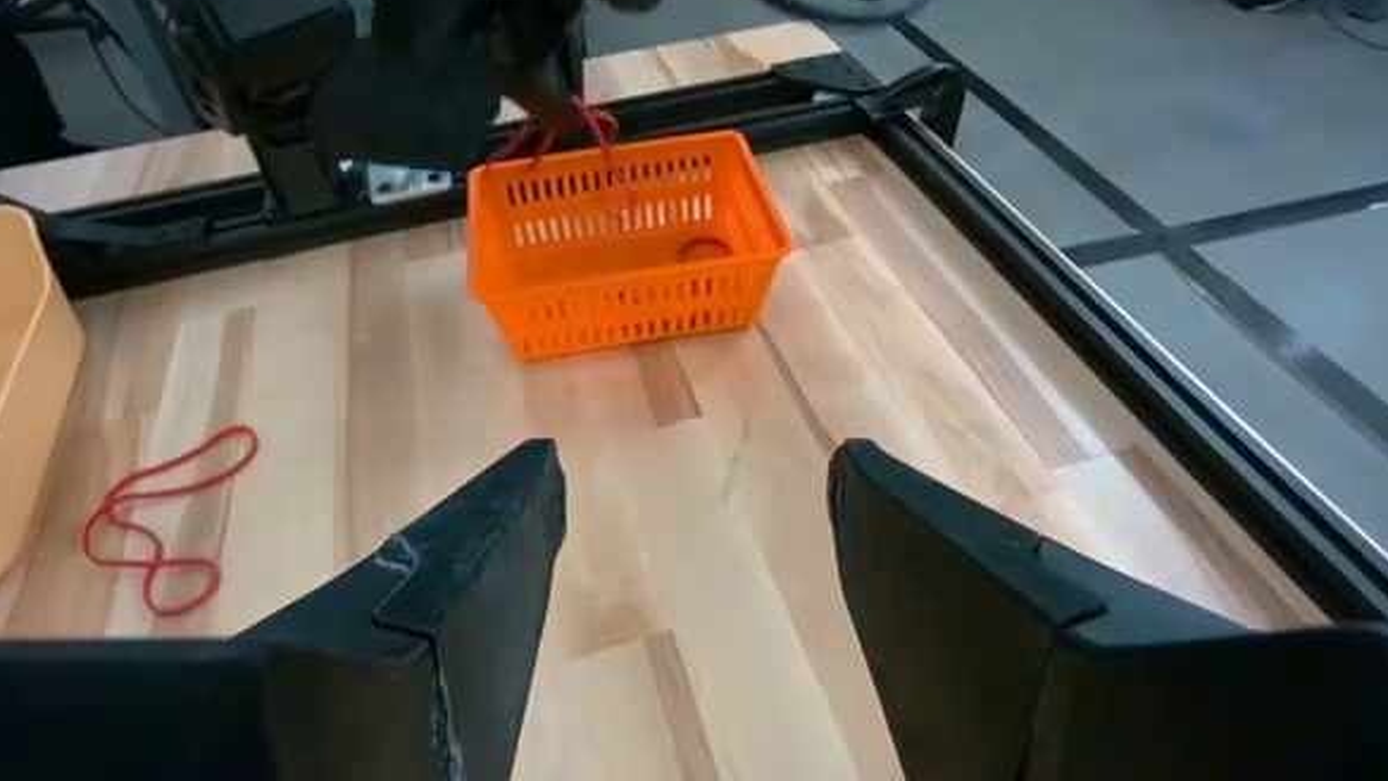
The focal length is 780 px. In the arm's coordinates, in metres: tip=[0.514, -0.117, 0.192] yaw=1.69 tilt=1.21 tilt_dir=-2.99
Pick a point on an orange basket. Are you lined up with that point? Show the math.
Orange basket: pixel (629, 236)
Spot straight below the gripper: below the image
Offset right in the image ≈ -0.027 m
Offset up in the image ≈ 0.318 m
Image right, in the arm's axes = (cos(yaw), sin(yaw)) = (cos(1.69), sin(1.69)) = (-0.119, 0.993)
Image up, in the arm's axes = (-sin(yaw), cos(yaw)) = (-0.993, -0.119)
Move = offset right × image right + offset up × image up = -0.027 × (-0.119, 0.993) + 0.318 × (-0.993, -0.119) = (-0.313, -0.065) m
New position = tip + move = (0.514, -0.117) + (-0.313, -0.065) = (0.201, -0.182) m
Distance to move = √((-0.313)² + (-0.065)²) = 0.320 m
Lined up (within 0.02 m)? 0.320 ≥ 0.02, so no
